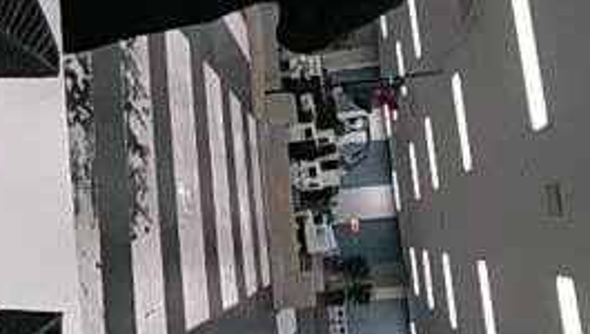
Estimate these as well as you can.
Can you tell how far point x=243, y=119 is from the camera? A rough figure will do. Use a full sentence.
From the viewpoint of this photo, point x=243, y=119 is 594 cm away.
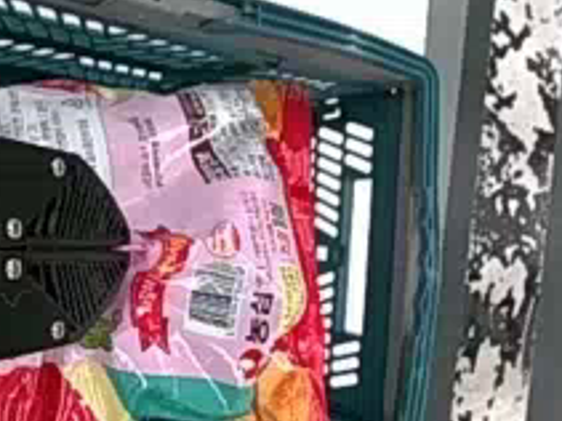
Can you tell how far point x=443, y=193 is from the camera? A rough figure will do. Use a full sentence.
From the viewpoint of this photo, point x=443, y=193 is 161 cm away.
